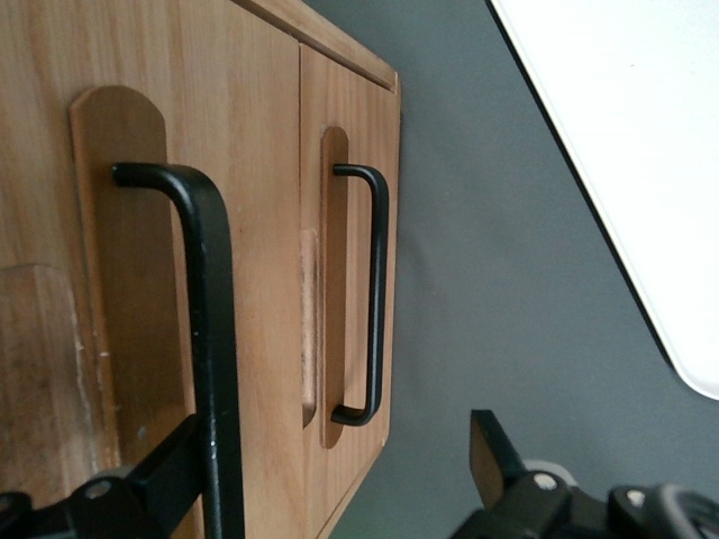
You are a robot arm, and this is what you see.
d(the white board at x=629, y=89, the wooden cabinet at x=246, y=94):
28.0 centimetres
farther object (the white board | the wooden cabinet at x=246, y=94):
the white board
